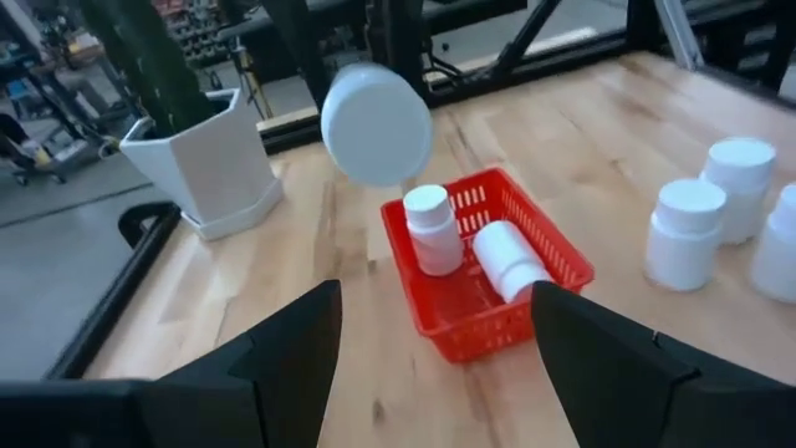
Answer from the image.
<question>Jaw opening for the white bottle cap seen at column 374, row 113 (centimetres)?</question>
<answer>Approximately 3.6 cm.</answer>
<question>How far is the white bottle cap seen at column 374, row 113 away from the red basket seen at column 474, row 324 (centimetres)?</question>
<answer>Approximately 16.2 cm.</answer>
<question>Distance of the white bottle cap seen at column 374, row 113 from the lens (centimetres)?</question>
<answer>Approximately 13.1 cm.</answer>
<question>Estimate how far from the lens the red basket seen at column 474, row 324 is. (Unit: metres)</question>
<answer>Approximately 0.249 m.</answer>
